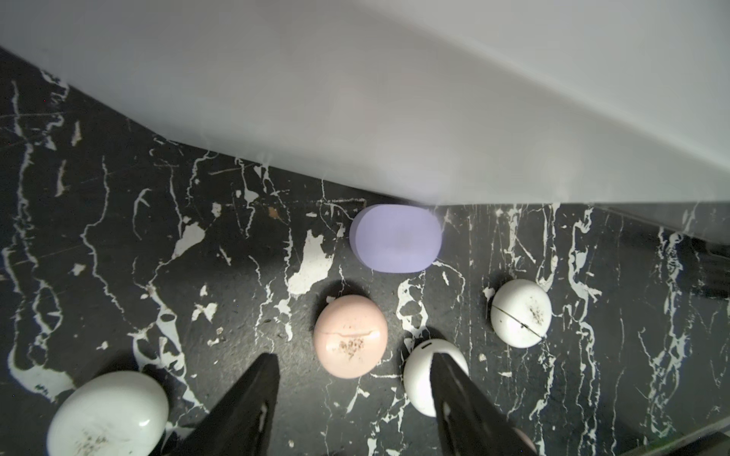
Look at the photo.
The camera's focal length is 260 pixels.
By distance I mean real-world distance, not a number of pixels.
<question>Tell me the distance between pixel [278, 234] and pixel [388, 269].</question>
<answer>0.074 m.</answer>
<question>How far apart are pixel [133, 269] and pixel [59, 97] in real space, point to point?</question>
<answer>0.093 m.</answer>
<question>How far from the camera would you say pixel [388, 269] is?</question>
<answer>0.159 m.</answer>
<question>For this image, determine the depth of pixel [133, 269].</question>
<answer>0.146 m.</answer>
